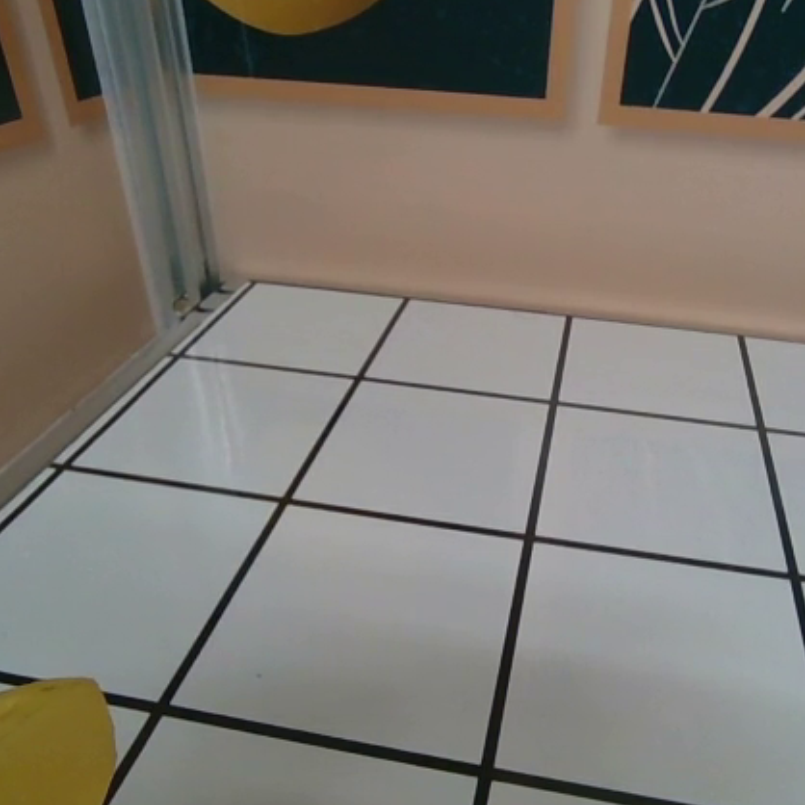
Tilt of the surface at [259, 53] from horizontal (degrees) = 86 deg
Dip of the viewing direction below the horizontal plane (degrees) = 32 deg
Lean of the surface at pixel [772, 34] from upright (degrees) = 3 deg
